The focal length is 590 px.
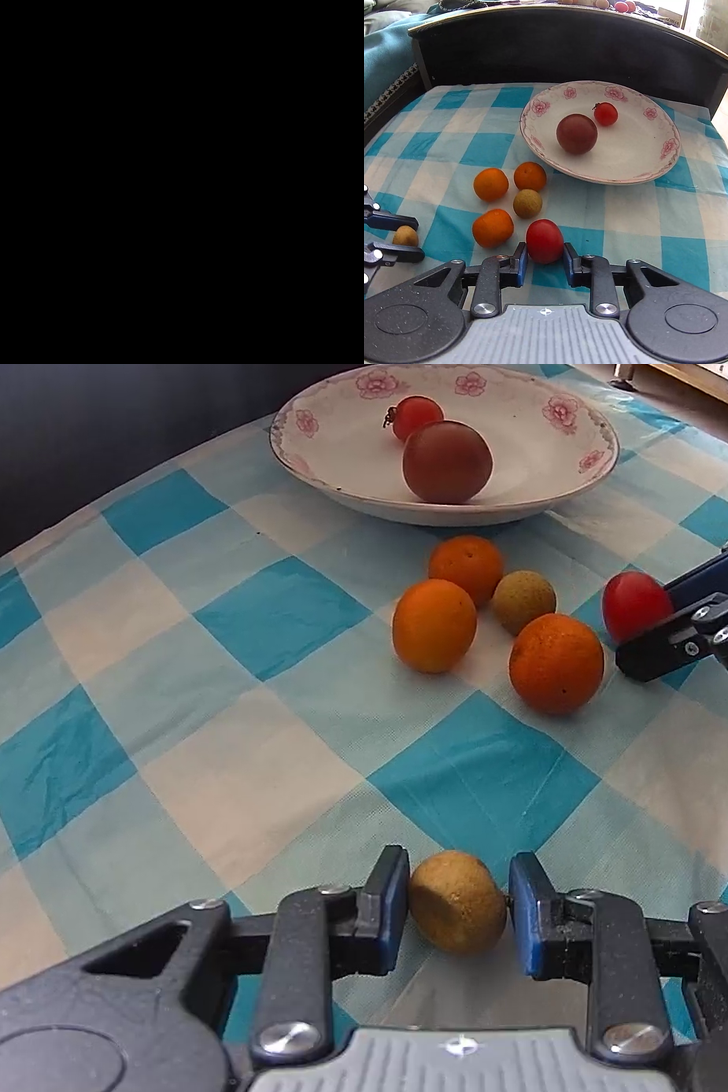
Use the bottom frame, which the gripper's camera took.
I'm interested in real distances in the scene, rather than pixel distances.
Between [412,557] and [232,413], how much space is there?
0.182m

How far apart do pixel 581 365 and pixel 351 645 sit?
1485 millimetres

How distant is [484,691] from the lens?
0.211m

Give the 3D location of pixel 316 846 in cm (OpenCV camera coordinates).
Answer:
(-1.5, 3.6, 17.8)

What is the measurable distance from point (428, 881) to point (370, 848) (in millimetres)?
37

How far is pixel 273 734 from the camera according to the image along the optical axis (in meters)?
0.203

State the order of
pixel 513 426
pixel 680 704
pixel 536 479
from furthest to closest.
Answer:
pixel 513 426 > pixel 536 479 > pixel 680 704

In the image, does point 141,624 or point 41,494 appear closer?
point 141,624

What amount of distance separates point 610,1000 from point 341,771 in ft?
0.450

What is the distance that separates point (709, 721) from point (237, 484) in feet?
0.870

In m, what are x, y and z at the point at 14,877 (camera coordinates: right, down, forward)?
(-0.122, 0.050, 0.171)

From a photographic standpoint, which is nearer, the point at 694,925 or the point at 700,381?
the point at 694,925

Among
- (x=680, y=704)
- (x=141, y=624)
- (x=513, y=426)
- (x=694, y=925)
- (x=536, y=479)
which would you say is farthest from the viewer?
(x=513, y=426)

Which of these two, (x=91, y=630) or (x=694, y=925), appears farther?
(x=91, y=630)

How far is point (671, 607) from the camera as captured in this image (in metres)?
0.200

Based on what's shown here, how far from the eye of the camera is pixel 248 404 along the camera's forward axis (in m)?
0.335

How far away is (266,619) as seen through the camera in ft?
0.782

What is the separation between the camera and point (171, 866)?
0.573 ft

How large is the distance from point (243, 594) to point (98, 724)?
3.31 inches

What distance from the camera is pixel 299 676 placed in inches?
8.62

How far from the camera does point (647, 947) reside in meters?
0.079

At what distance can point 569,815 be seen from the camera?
0.179 m

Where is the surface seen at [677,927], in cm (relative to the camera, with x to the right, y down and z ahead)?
(5.7, 3.7, 9.3)
